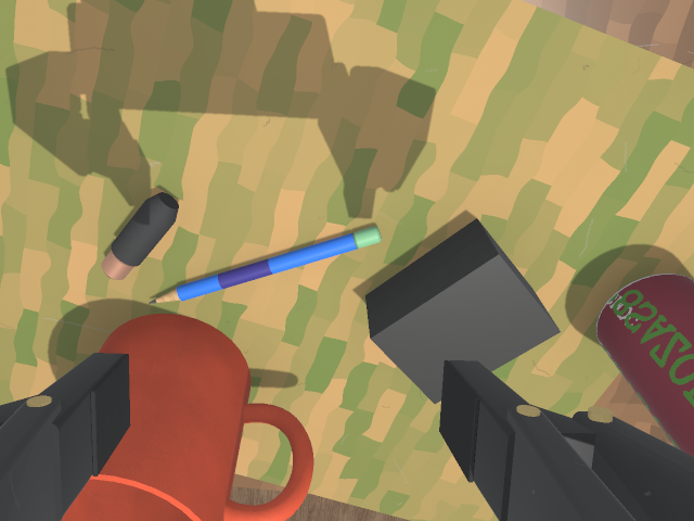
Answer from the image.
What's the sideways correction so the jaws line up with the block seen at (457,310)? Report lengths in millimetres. 73 right
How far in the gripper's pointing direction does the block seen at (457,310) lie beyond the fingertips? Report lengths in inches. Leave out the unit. 3.2
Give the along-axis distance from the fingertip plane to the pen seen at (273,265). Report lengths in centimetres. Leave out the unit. 11.3
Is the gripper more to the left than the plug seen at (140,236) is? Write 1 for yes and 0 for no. 0
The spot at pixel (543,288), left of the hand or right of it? right
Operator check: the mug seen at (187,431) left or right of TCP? left
